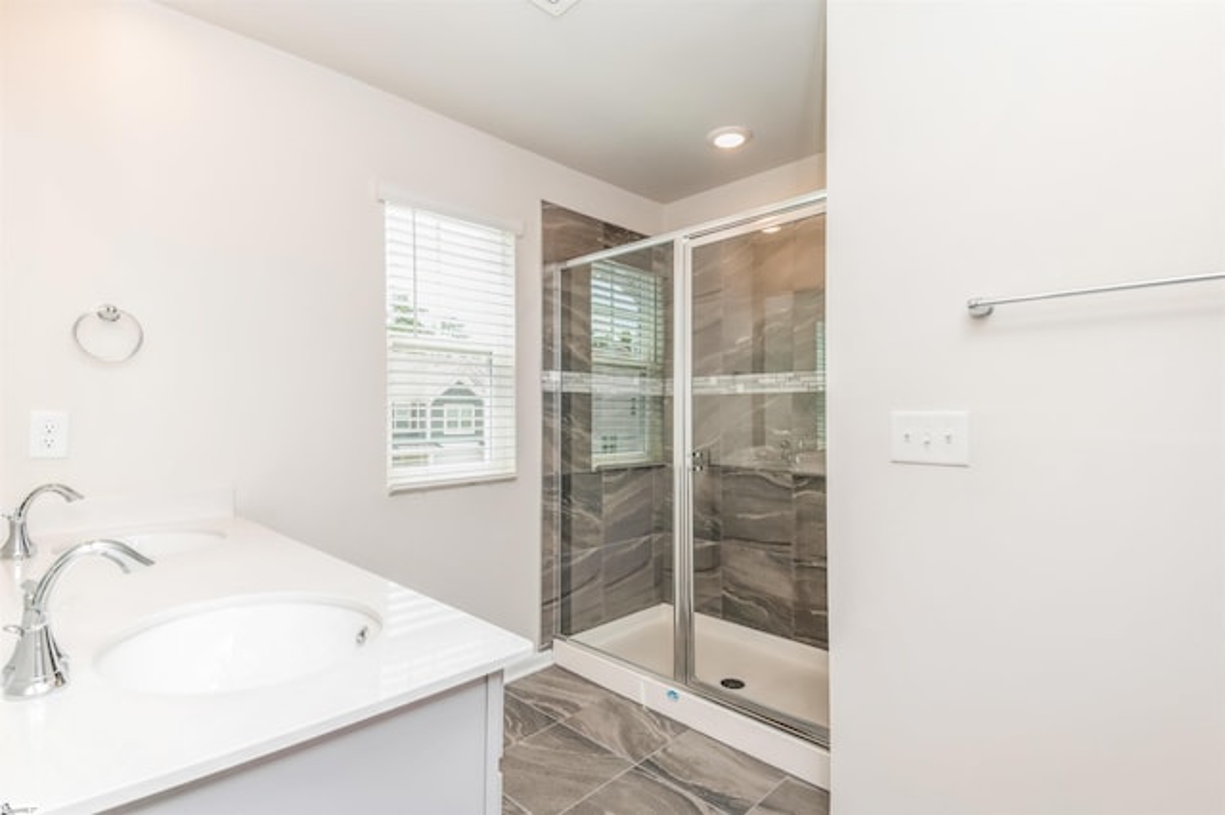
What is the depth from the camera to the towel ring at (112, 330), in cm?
163.1
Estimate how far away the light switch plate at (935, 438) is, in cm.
138.8
